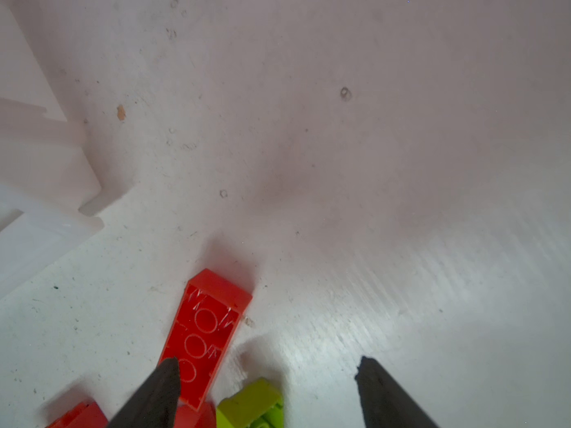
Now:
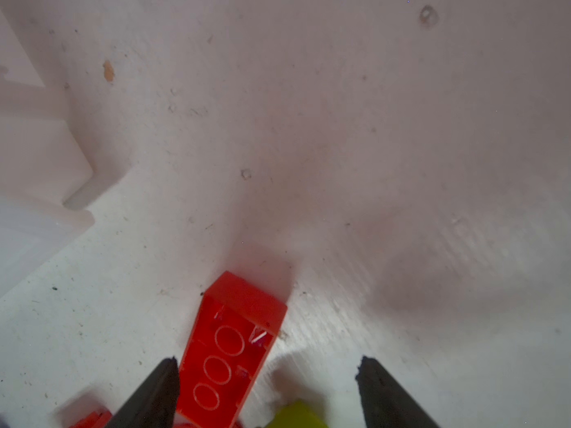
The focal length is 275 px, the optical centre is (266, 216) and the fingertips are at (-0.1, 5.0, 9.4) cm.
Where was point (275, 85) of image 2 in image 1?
[246, 130]
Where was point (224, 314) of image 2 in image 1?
[203, 299]
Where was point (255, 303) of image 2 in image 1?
[227, 292]
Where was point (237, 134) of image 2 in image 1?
[218, 164]
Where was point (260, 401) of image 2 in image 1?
[230, 381]
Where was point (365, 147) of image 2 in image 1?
[308, 177]
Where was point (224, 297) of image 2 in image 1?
[204, 286]
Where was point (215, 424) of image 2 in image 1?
[192, 394]
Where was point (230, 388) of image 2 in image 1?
[205, 361]
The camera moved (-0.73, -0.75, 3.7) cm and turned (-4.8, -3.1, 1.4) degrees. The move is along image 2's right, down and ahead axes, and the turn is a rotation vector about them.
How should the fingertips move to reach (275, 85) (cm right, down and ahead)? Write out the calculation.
In image 1: (246, 130)
Lens distortion: small
Without the rotation = (246, 130) rotated by (4.8, 3.1, -1.4) degrees = (258, 105)
Shift in y = 105 − 85 = 20 px
Pixels from centre = 105 − 216 = -111 px
Depth = (focal length × move down − pixels from centre × move ahead) ÷ shift = (275 × (-0.75) − (-111) × 3.7) ÷ 20 = (-206.25 − (-410.7)) ÷ 20 = 204.45 ÷ 20 = 10.2 cm
Right of the camera ≈ 0.3 cm
Down from the camera ≈ -4.6 cm
Offset = (right, down, depth) − fingertips = (0.3, -4.6, 10.2) − (-0.1, 5.0, 9.4) = (0.4, -9.6, 0.8) cm
Between the fingers? no
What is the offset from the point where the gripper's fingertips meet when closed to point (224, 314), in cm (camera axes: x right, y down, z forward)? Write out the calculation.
In image 1: (203, 299)
Lens distortion: small
Without the rotation = (203, 299) rotated by (4.8, 3.1, -1.4) degrees = (221, 275)
Shift in y = 275 − 314 = -39 px
Pixels from centre = 275 − 216 = 59 px
Depth = (focal length × move down − pixels from centre × move ahead) ÷ shift = (275 × (-0.75) − 59 × 3.7) ÷ (-39) = (-206.25 − 218.3) ÷ (-39) = -424.55 ÷ (-39) = 10.9 cm
Right of the camera ≈ -1.6 cm
Down from the camera ≈ 3.6 cm
Offset = (right, down, depth) − fingertips = (-1.6, 3.6, 10.9) − (-0.1, 5.0, 9.4) = (-1.5, -1.4, 1.5) cm
Between the fingers? no
